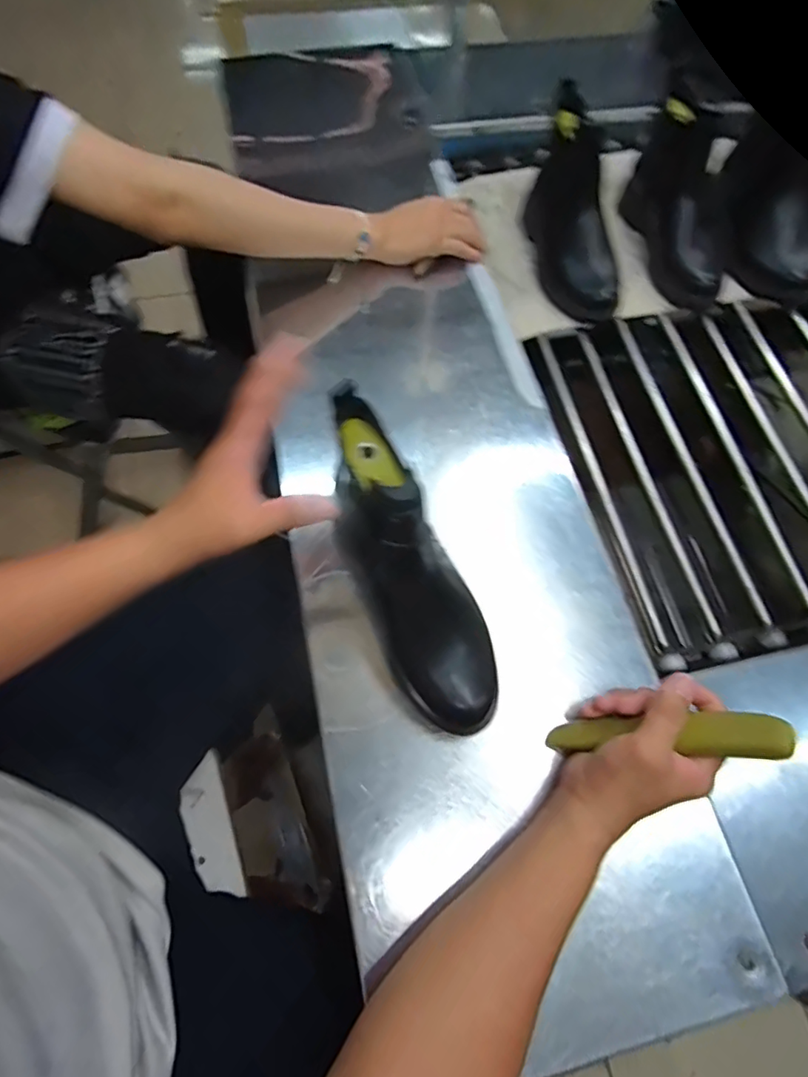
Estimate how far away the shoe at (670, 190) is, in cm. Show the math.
Edge pixels: (670, 93), (678, 308)
Actual span across the line of sight: about 28.8 cm
Span in the image = sqrt((678 - 670)^2 + (308 - 93)^2) = 215 px
Focal length: about 520 px
Distance from the camera = focal length * actual span / span in the image = 520 * 28.8 / 215 = 69.7 cm
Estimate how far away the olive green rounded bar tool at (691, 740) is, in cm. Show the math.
Edge pixels: (547, 734), (797, 734)
Actual span across the line of sight: about 18.8 cm
Span in the image = 797 - 547 = 250 px
Distance from the camera = focal length * actual span / span in the image = 520 * 18.8 / 250 = 39.1 cm
